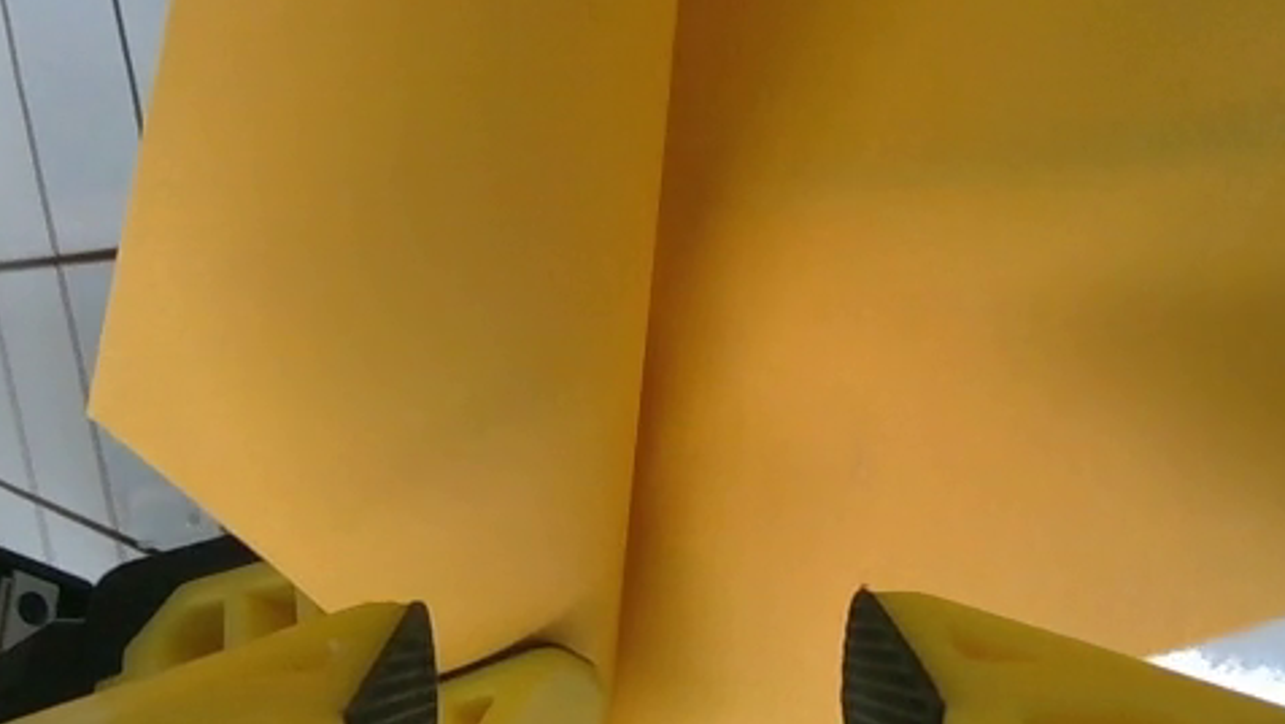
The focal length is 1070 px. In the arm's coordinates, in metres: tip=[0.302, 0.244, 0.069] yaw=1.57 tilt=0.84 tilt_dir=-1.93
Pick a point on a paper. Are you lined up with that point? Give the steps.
Paper: at (835, 141)
Spot straight below the gripper: (962, 476)
Offset right in the image ~ -0.019 m
Offset up in the image ~ 0.040 m
Image right, in the arm's axes = (cos(yaw), sin(yaw)) = (cos(1.57), sin(1.57)) = (0.001, 1.000)
Image up, in the arm's axes = (-sin(yaw), cos(yaw)) = (-1.000, 0.001)
Move = offset right * image right + offset up * image up = -0.019 * (0.001, 1.000) + 0.040 * (-1.000, 0.001) = (-0.040, -0.019) m
Target = tip + move = (0.302, 0.244) + (-0.040, -0.019) = (0.262, 0.225) m
Distance to move = sqrt((-0.040)**2 + (-0.019)**2) = 0.044 m
Lined up (within 0.02 m)? 0.044 >= 0.02, so no
